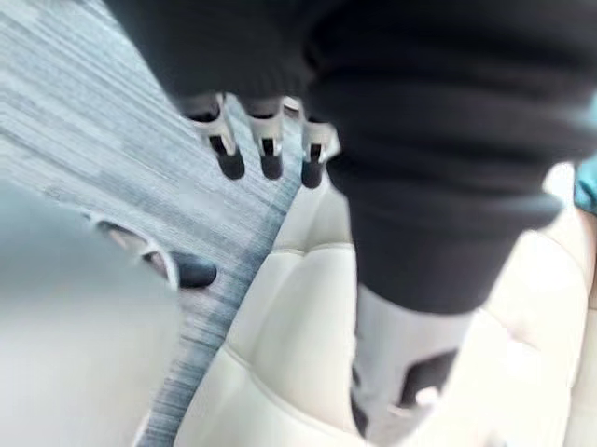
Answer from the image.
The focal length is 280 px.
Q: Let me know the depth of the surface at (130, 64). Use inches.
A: ~20 in
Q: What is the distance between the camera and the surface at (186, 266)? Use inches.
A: ~20 in
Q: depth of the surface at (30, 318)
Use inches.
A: ~6 in
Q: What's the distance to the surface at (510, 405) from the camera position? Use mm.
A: ~357 mm
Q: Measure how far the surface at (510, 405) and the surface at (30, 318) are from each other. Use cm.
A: ~49 cm
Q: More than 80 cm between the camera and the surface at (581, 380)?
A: nope
